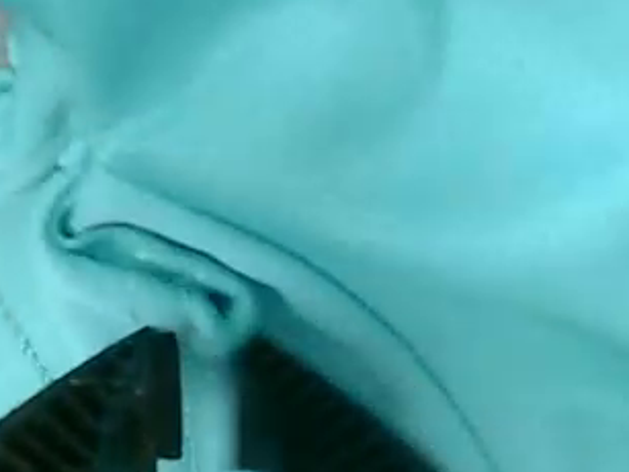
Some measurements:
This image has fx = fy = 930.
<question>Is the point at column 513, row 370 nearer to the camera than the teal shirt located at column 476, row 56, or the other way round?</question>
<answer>the teal shirt located at column 476, row 56</answer>
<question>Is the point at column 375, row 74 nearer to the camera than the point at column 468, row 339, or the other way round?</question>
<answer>the point at column 375, row 74</answer>
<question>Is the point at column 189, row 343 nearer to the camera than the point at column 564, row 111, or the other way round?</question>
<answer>the point at column 564, row 111</answer>
